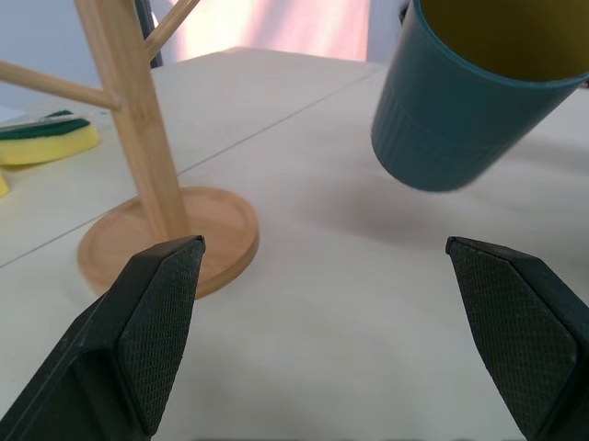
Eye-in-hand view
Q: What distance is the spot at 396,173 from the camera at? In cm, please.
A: around 21 centimeters
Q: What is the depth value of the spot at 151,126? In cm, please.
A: around 21 centimeters
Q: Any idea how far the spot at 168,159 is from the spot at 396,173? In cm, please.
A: around 14 centimeters
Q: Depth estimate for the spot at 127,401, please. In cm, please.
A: around 6 centimeters
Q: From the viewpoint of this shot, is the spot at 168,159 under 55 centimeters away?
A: yep
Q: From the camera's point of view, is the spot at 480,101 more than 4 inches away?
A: yep
